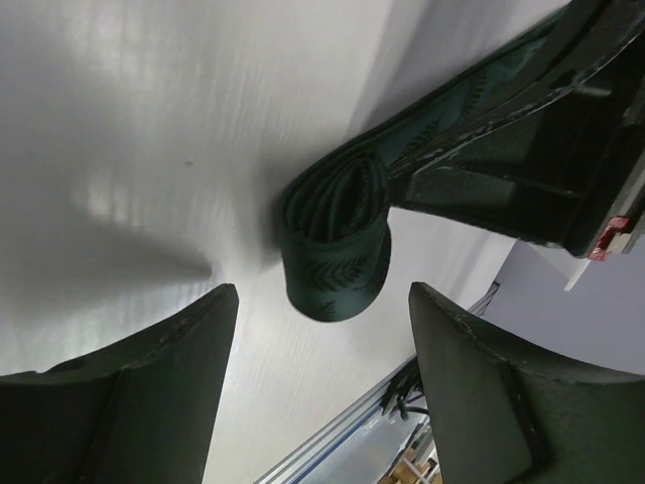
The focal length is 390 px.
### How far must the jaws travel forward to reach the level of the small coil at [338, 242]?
About 0.8 centimetres along the axis.

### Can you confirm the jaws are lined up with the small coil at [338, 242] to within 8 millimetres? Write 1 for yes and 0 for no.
0

